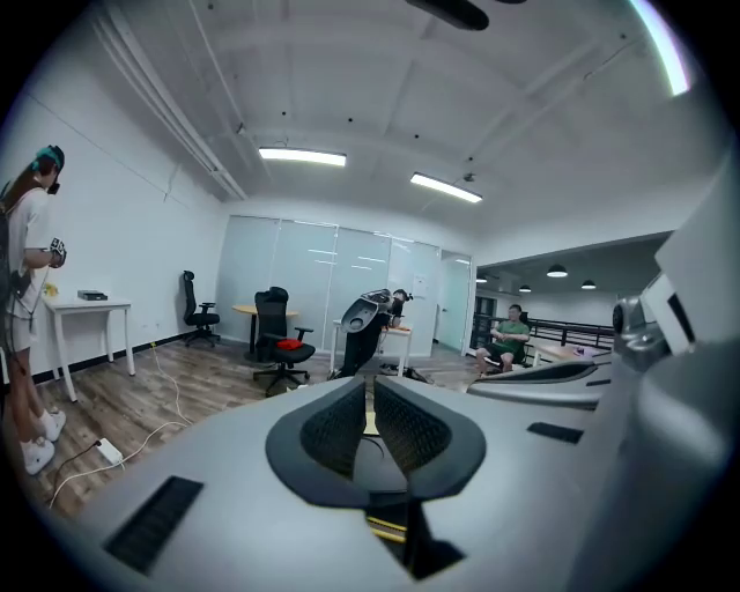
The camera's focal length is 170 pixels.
At what distance from the camera does the surface at (319,187) appear? Answer in m.
Answer: 3.16 m
Using depth, how far is the surface at (453,232) from the seated person @ (507,339)? Answer in m.
Answer: 2.66 m
If you stretched a string from the surface at (420,343) straight to the surface at (319,187), how long would it be? Answer in m.
Answer: 3.83 m
